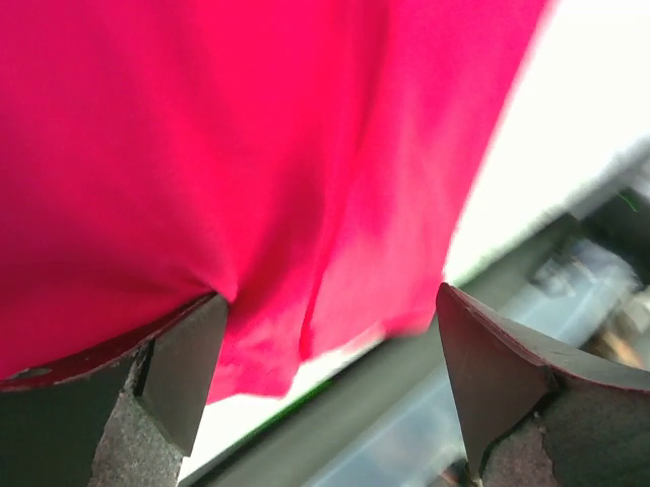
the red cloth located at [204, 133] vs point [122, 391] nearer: Point [122, 391]
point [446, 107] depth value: 16.3 cm
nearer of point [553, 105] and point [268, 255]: Point [268, 255]
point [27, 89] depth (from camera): 7.7 cm
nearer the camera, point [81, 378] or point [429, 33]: Point [81, 378]
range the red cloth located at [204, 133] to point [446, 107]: 10.2 cm
